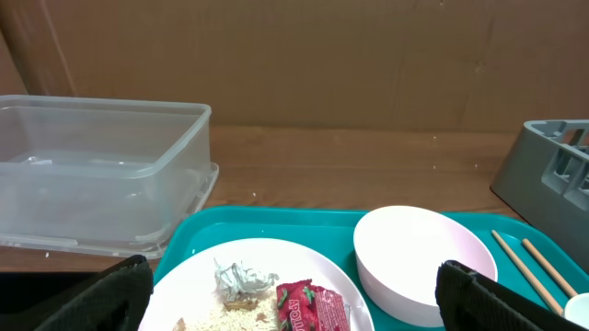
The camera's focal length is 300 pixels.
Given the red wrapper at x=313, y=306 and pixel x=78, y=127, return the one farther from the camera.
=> pixel x=78, y=127
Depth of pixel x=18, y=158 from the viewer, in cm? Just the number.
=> 45.0
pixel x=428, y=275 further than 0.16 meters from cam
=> yes
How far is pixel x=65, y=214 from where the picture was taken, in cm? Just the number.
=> 29.9
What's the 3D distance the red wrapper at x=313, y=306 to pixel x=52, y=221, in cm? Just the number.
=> 28.3
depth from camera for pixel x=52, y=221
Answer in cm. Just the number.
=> 30.7
